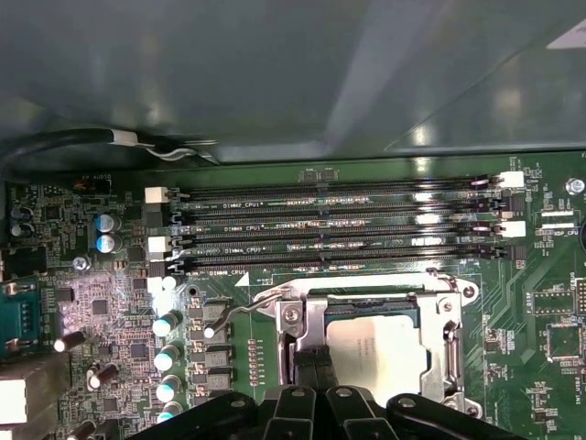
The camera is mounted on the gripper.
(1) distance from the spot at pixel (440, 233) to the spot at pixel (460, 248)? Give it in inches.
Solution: 0.4 inches
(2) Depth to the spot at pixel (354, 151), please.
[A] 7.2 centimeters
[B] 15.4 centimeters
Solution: B
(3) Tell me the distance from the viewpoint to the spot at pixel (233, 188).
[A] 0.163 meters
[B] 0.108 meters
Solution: A
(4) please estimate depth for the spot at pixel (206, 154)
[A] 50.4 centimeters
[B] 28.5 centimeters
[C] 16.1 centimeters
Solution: C
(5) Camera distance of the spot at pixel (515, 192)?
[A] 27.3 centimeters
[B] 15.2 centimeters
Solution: B
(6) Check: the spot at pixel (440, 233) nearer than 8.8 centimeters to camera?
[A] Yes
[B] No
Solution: B
